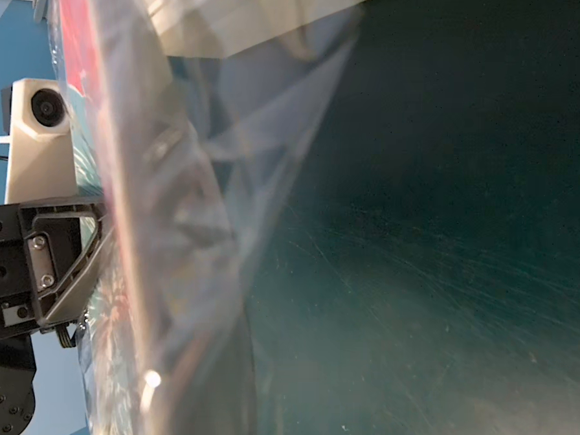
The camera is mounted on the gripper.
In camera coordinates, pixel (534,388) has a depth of 17 cm.
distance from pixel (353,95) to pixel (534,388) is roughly 14 cm
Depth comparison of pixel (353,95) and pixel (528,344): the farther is pixel (353,95).
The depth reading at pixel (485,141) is 18 cm.
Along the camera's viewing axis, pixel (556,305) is 17 cm out.
